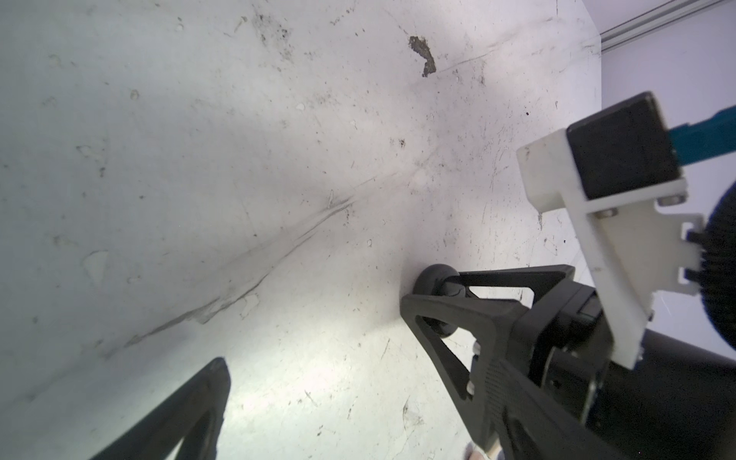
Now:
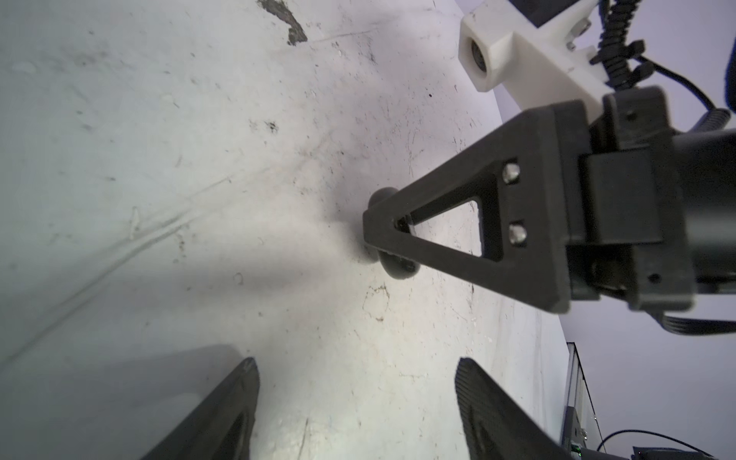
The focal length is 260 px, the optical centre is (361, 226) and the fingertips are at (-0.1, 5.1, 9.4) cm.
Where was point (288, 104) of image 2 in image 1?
[414, 126]
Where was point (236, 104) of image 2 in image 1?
[385, 126]
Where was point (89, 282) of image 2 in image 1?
[311, 227]
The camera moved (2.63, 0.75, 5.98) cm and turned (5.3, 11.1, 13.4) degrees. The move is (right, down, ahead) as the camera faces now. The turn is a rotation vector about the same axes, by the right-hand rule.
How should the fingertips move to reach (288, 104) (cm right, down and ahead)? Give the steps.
Match in image 1: (414, 126)
Lens distortion: small
With the camera's turn undone = (414, 126) rotated by (-5.3, -11.1, -13.4) degrees = (342, 150)
Disparity in x = 342 - 288 = 54 px
Pixels from centre = 342 - 361 = -19 px
Depth = (focal length · move right - pixels from centre · move ahead) / disparity = (260 · 2.63 - (-19) · 5.98) / 54 = (683.8 - (-113.62)) / 54 = 797.42 / 54 = 14.8 cm
Right of the camera ≈ -4.2 cm
Down from the camera ≈ -6.5 cm
From the fingertips = (right, down, depth) - fingertips = (-4.2, -6.5, 14.8) - (-0.1, 5.1, 9.4) = (-4.1, -11.6, 5.4) cm
Is that point where the fingertips would close? no
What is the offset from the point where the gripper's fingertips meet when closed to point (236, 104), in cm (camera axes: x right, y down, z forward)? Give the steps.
Match in image 1: (385, 126)
Lens distortion: small
With the camera's turn undone = (385, 126) rotated by (-5.3, -11.1, -13.4) degrees = (314, 155)
Disparity in x = 314 - 236 = 78 px
Pixels from centre = 314 - 361 = -47 px
Depth = (focal length · move right - pixels from centre · move ahead) / disparity = (260 · 2.63 - (-47) · 5.98) / 78 = (683.8 - (-281.06)) / 78 = 964.86 / 78 = 12.4 cm
Right of the camera ≈ -5.9 cm
Down from the camera ≈ -5.5 cm
From the fingertips = (right, down, depth) - fingertips = (-5.9, -5.5, 12.4) - (-0.1, 5.1, 9.4) = (-5.8, -10.6, 3.0) cm
Is that point where the fingertips would close? no
